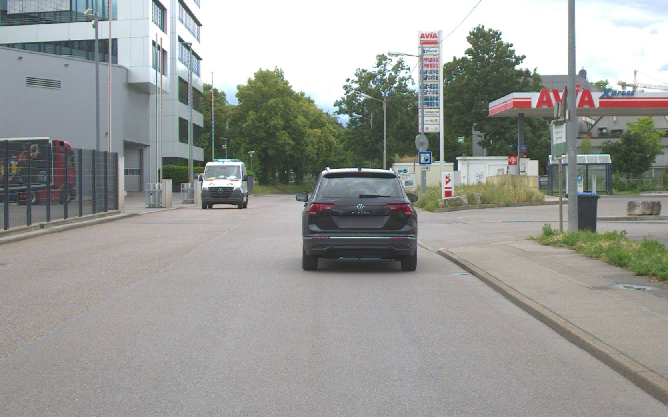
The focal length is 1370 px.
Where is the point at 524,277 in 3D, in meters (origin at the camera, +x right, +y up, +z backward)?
(2.70, -0.97, -19.43)

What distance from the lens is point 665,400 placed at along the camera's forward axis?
9.49m

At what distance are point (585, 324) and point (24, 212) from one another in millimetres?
21565

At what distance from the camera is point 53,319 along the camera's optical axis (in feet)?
47.4

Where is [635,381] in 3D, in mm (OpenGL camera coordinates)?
(2271, -1298, -10340)

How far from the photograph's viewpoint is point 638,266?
20.0m

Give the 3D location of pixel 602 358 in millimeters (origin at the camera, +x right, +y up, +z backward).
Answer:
(2289, -1270, -11704)

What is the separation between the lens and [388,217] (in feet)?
66.6

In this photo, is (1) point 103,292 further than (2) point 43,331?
Yes

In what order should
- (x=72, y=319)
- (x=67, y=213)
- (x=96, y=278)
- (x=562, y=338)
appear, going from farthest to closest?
1. (x=67, y=213)
2. (x=96, y=278)
3. (x=72, y=319)
4. (x=562, y=338)

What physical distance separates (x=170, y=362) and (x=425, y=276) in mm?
10106

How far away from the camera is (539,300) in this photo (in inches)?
636

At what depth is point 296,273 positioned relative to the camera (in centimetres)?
2140

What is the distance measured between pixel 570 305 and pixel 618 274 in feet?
14.2

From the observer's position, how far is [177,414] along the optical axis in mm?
8775

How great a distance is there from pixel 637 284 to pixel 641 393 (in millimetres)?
8355

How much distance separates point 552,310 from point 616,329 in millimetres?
2032

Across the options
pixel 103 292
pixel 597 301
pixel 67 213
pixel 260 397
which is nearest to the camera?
pixel 260 397

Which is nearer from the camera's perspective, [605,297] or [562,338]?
[562,338]

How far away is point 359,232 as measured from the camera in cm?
2037

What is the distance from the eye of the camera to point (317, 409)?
901cm

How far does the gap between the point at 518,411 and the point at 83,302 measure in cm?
841

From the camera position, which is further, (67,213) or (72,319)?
(67,213)
